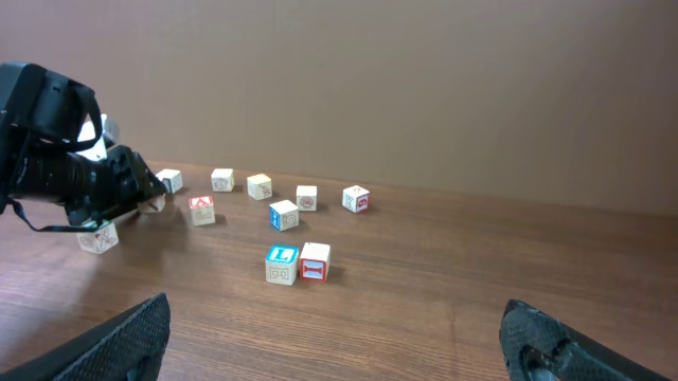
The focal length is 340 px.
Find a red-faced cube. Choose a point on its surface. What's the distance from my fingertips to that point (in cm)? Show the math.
Where the fingertips would meet: at (334, 315), depth ≈ 9.5 cm
Red-faced cube: at (314, 259), depth ≈ 37.6 cm
Forward = object depth - fingertip depth = 37.6 - 9.5 = 28.1 cm
Right of the fingertips ≈ -2.3 cm
Down from the fingertips ≈ 4.2 cm
Total distance = √(forward² + right² + down²) = √(28.1² + (-2.3)² + 4.2²) = 28.5 cm
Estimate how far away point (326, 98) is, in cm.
58.3
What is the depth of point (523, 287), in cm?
39.3
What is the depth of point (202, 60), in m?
0.589
